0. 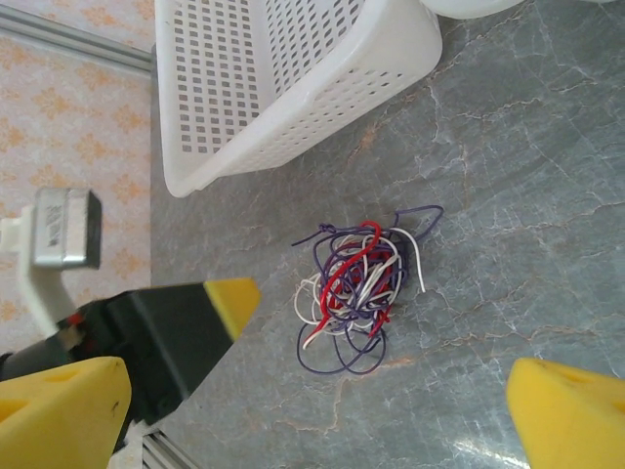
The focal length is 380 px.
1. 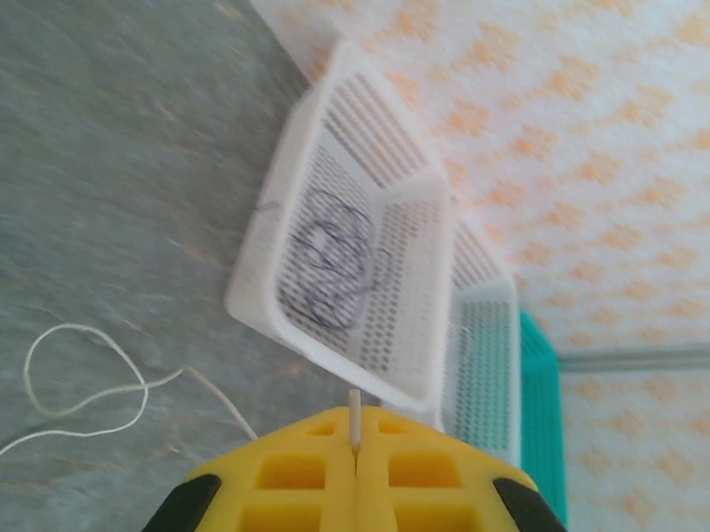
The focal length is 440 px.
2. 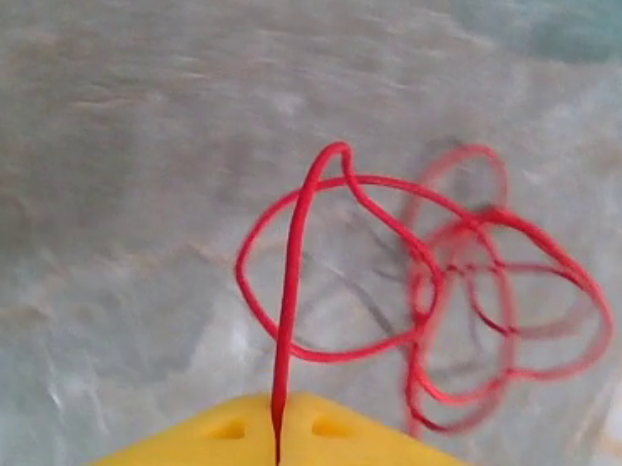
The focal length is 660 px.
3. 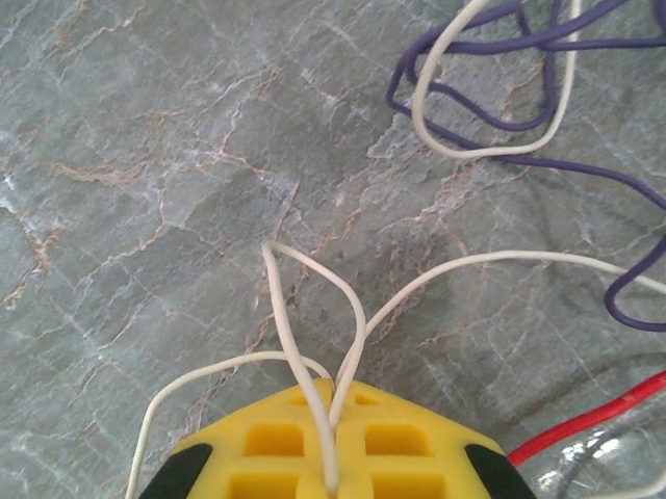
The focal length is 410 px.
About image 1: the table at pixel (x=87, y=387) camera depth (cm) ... 30.0
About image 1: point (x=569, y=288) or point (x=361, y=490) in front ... point (x=361, y=490)
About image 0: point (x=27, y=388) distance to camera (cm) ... 7.4
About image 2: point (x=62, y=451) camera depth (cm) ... 12.6
